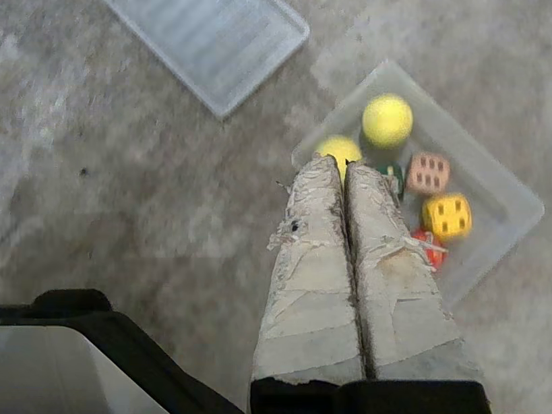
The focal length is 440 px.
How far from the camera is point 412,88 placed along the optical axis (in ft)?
1.716

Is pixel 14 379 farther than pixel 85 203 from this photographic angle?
No

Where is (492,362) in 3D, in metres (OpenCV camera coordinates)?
(0.283, 0.203, 0.551)

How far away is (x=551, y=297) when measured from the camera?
21.58 inches

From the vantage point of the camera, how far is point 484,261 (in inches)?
21.94

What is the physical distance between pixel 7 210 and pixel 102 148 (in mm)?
166

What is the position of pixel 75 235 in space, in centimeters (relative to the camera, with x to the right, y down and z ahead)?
(-28.6, 4.0, 63.4)

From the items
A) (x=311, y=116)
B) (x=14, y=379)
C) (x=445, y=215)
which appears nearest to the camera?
(x=14, y=379)

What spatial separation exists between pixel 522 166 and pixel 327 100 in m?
0.282

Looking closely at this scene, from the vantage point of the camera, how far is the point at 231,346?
0.594 m

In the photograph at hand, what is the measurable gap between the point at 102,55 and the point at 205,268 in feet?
1.155

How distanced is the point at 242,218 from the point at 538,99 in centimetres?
44.0

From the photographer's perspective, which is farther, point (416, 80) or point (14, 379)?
point (416, 80)

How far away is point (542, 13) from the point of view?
0.580 meters

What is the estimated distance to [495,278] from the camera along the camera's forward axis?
560mm

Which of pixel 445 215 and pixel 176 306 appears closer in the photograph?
pixel 445 215

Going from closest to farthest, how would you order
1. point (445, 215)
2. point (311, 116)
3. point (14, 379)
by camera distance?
point (14, 379) < point (445, 215) < point (311, 116)

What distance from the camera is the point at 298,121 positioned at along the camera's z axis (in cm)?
60.8

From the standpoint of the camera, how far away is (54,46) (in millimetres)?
663

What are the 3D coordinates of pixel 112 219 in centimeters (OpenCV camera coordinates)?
(-23.2, 1.7, 63.0)

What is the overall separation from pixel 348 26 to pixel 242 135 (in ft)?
0.720

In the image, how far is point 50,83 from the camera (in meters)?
0.659

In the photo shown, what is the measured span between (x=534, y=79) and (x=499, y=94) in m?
0.054
